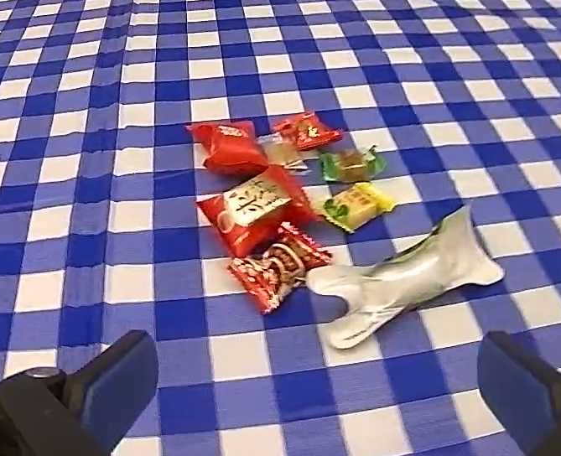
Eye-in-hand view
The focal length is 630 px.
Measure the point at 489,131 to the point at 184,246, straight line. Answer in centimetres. About 23.9 cm apart.
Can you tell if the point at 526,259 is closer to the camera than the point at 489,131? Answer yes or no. Yes.
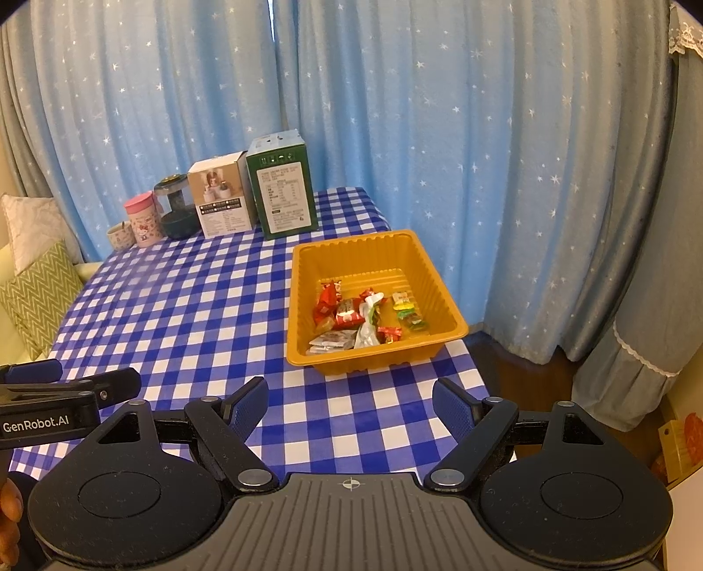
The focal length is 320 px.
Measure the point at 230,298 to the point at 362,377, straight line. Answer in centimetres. About 29.4 cm apart.
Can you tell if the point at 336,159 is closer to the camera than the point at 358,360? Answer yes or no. No.
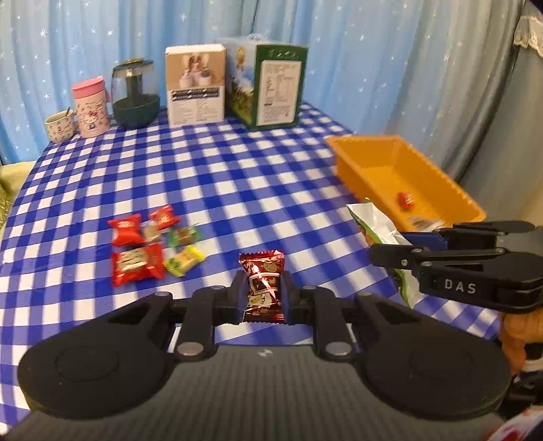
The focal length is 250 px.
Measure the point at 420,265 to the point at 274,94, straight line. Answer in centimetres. About 47.6 cm apart.
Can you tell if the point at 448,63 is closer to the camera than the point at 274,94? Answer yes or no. No.
